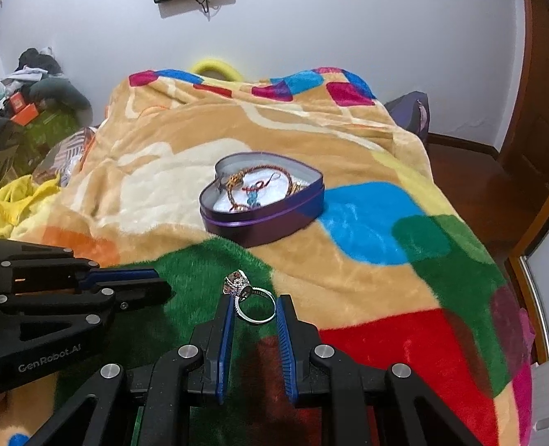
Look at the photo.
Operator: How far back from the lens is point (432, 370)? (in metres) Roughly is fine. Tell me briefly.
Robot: 0.10 m or so.
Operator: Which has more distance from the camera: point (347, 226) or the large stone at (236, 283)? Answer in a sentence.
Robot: My answer is point (347, 226).
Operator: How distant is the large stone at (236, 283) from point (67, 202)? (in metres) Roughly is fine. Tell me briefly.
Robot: Around 0.27 m.
